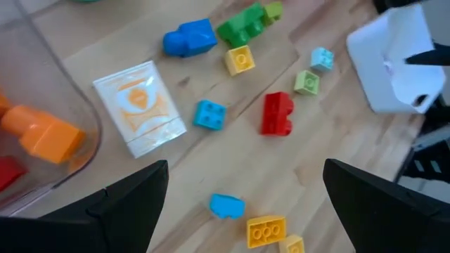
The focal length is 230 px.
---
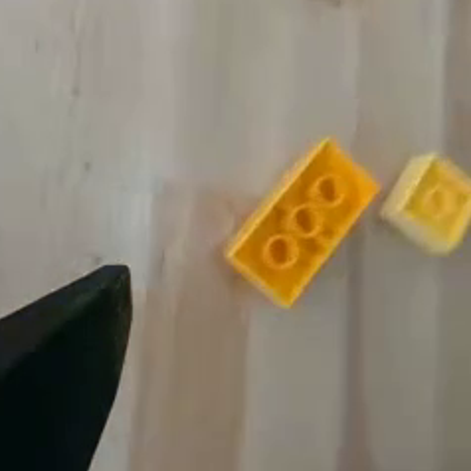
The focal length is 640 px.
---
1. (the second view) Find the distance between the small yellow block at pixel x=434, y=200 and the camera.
28.2cm from the camera.
